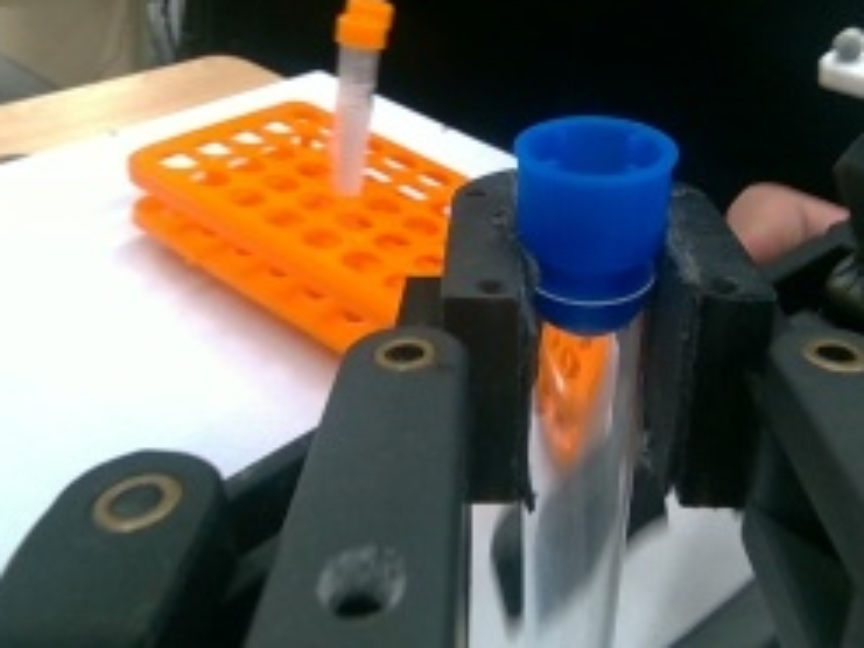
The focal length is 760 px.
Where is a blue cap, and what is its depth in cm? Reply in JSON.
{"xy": [596, 215], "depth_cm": 8.7}
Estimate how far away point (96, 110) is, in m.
0.525
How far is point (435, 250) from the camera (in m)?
0.342
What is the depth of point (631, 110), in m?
1.096
